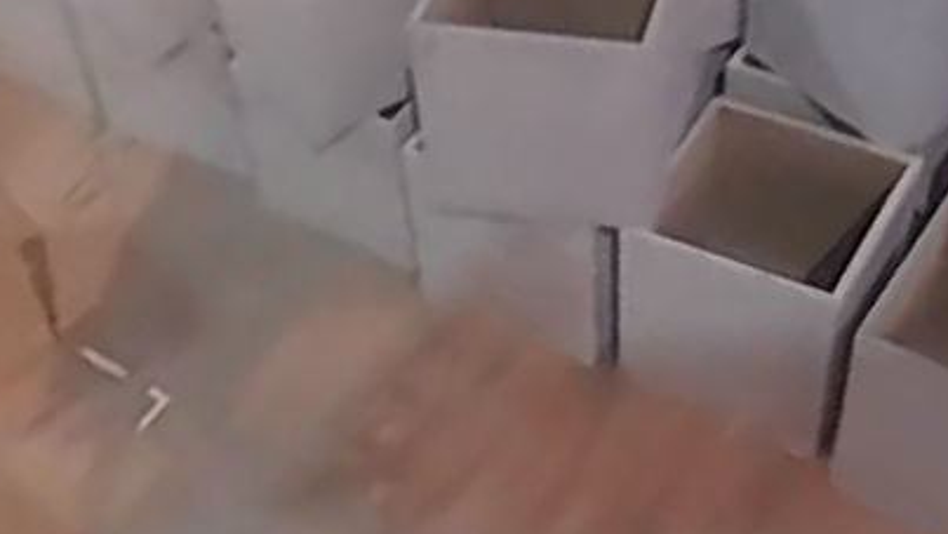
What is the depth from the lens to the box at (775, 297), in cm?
80.2
